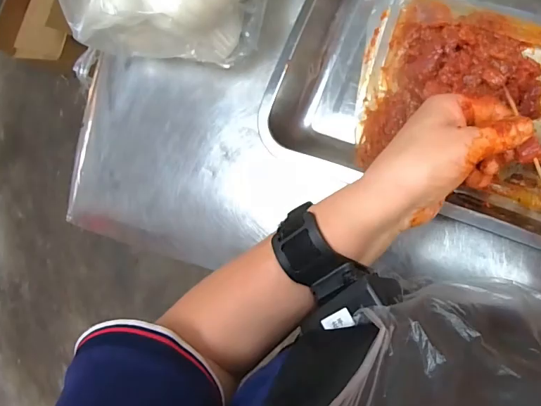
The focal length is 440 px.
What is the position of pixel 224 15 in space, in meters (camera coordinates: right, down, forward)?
(-0.052, -0.167, 0.370)

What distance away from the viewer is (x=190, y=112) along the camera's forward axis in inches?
18.24

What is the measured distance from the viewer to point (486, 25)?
0.324 meters

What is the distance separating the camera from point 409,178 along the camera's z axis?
0.242m

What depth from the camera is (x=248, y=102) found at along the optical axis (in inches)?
17.33

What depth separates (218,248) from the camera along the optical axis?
0.446 m

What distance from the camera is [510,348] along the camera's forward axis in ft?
0.643

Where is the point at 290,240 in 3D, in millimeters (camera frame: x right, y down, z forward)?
(12, 23, 270)

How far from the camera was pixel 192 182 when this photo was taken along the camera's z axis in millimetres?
453

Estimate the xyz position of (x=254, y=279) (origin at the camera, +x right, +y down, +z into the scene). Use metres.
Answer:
(-0.012, 0.049, 0.283)

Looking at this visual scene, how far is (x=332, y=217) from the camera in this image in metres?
0.264

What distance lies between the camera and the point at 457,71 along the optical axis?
0.320m
